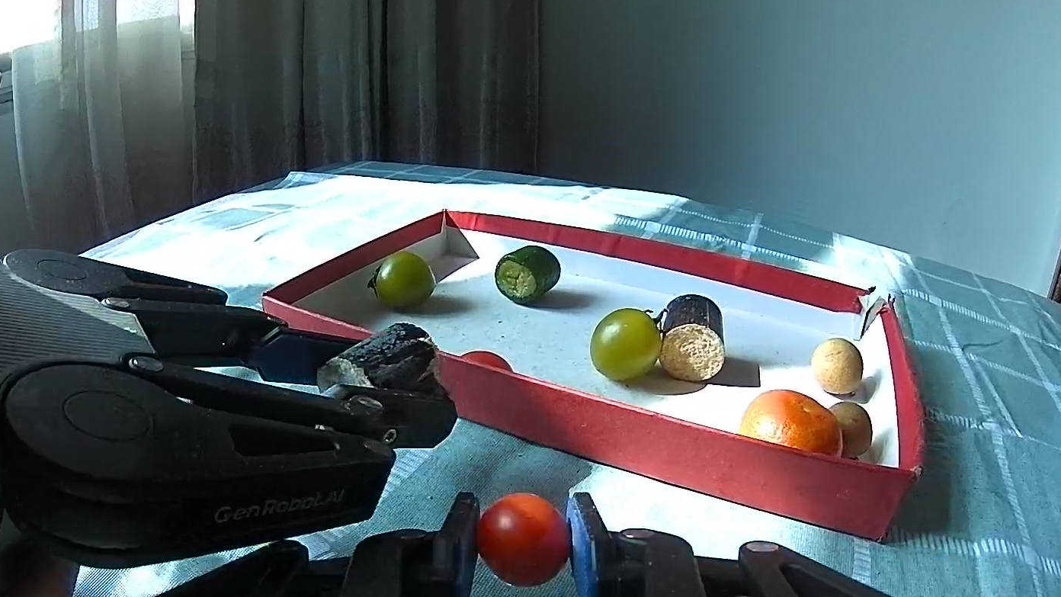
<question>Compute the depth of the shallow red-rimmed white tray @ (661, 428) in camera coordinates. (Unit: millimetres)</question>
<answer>203</answer>
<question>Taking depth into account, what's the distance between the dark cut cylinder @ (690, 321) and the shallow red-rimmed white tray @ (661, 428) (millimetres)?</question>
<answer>87</answer>
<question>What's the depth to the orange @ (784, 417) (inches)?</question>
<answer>8.0</answer>
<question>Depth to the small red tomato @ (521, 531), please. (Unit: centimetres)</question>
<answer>12.1</answer>
